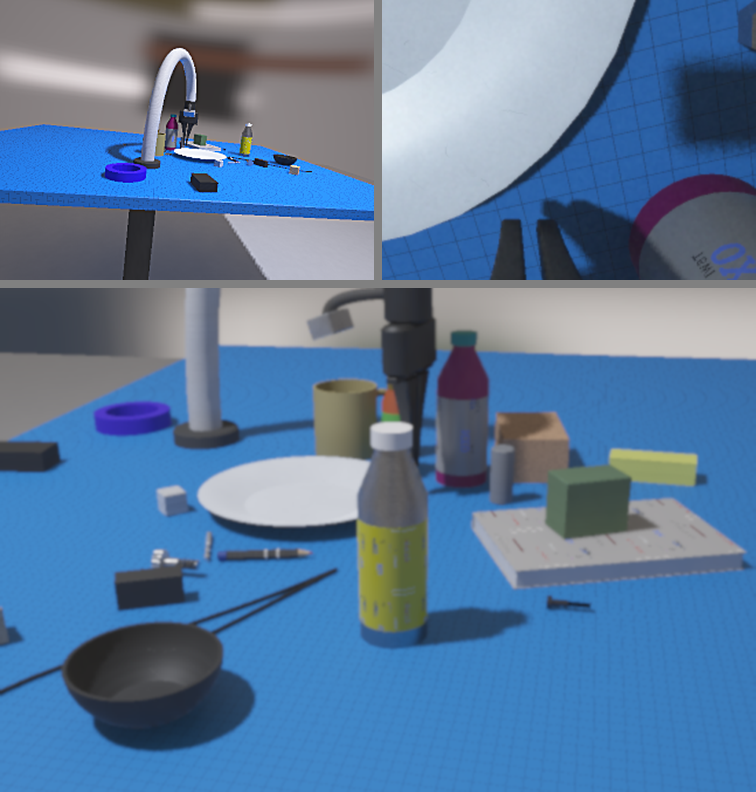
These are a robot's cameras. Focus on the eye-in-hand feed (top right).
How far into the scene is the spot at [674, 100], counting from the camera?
19.2 cm
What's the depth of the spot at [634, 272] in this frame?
22.0 cm
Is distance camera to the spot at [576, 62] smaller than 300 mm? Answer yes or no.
yes
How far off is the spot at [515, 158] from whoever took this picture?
17.0 cm
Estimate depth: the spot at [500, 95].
16.7 cm
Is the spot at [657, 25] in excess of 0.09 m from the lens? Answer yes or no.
yes
